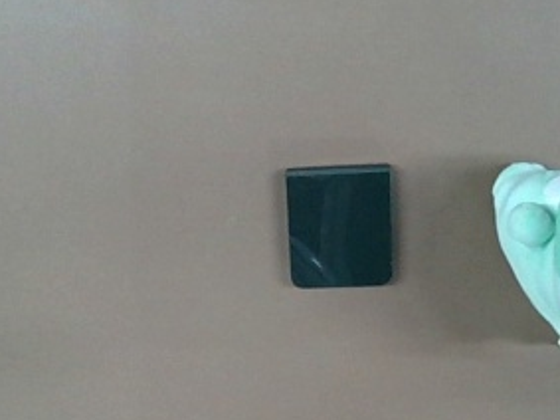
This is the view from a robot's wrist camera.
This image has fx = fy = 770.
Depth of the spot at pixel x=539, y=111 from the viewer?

0.517 metres

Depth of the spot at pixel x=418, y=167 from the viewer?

0.530 metres

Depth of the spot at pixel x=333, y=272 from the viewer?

0.539 metres

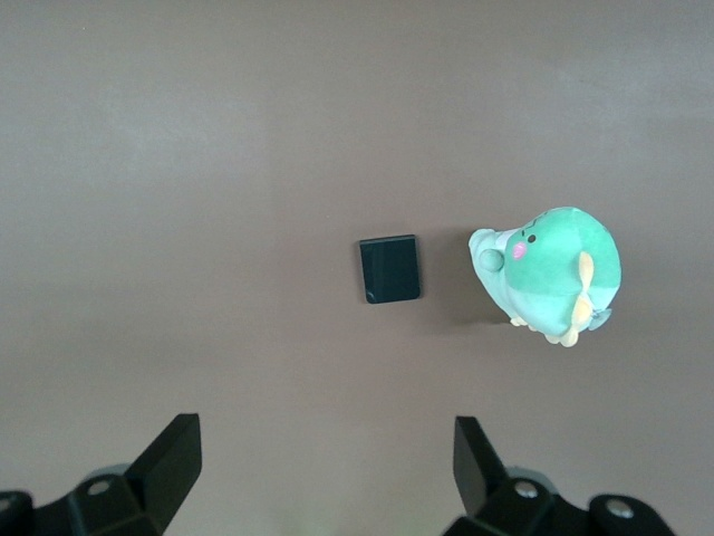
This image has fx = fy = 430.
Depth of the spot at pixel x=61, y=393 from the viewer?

0.620 metres

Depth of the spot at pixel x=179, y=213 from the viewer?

0.562 metres

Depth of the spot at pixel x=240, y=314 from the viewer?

0.587 metres

